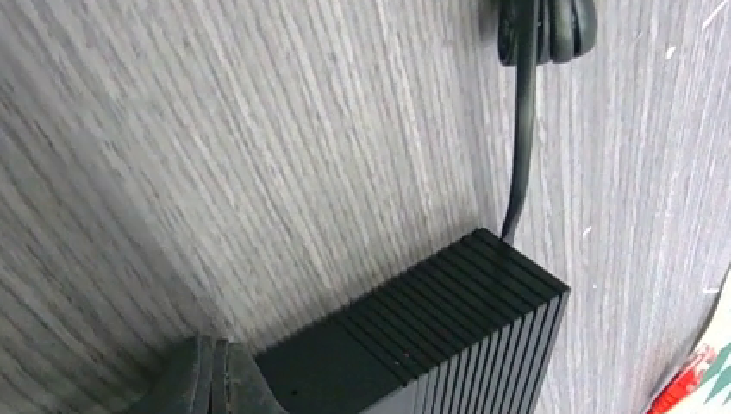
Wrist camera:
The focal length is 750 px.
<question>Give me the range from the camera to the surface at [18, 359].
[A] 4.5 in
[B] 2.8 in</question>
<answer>[A] 4.5 in</answer>
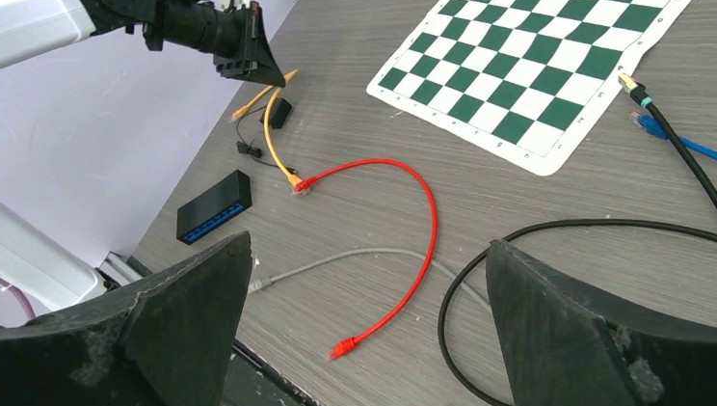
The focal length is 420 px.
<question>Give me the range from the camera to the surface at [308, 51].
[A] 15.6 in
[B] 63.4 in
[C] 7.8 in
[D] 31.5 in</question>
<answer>[D] 31.5 in</answer>
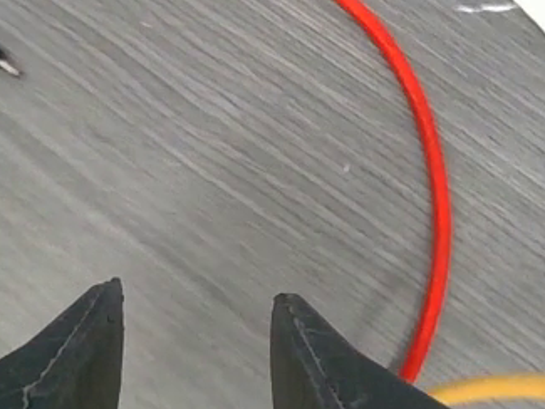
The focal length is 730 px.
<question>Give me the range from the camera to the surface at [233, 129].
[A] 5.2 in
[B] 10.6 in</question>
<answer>[B] 10.6 in</answer>
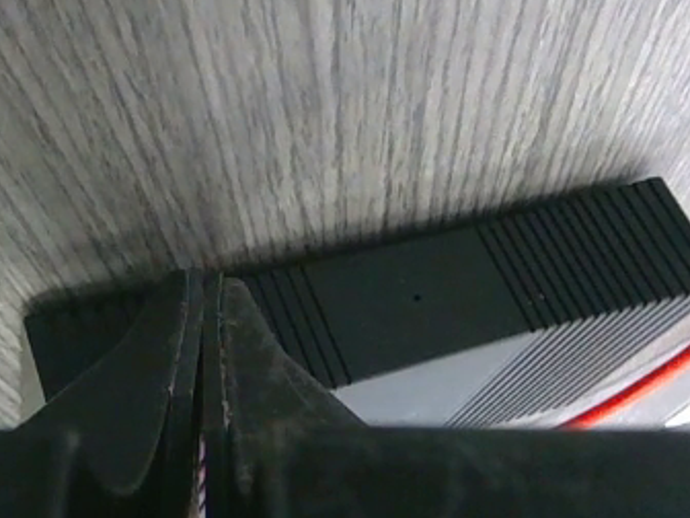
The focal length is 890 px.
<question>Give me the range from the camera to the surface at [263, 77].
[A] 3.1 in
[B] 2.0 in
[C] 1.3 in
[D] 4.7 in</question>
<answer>[D] 4.7 in</answer>
